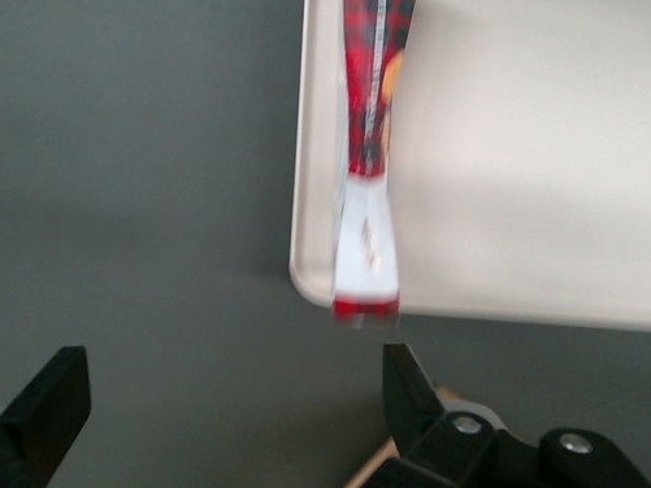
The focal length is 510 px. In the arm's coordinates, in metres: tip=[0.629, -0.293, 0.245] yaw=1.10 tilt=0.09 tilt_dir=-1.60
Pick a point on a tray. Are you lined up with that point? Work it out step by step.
Tray: at (534, 155)
Going straight down, the gripper lands at: (275, 193)
Offset right in the picture ≈ 0.192 m
Offset up in the picture ≈ 0.031 m
Picture right, in the arm's axes = (cos(yaw), sin(yaw)) = (cos(1.10), sin(1.10)) = (0.454, 0.891)
Picture up, in the arm's axes = (-sin(yaw), cos(yaw)) = (-0.891, 0.454)
Move = offset right · picture right + offset up · picture up = 0.192 · (0.454, 0.891) + 0.031 · (-0.891, 0.454) = (0.060, 0.185) m
Target = tip + move = (0.629, -0.293) + (0.060, 0.185) = (0.689, -0.108) m
Distance to move = √(0.060² + 0.185²) = 0.194 m
Lined up (within 0.02 m)? 0.194 ≥ 0.02, so no
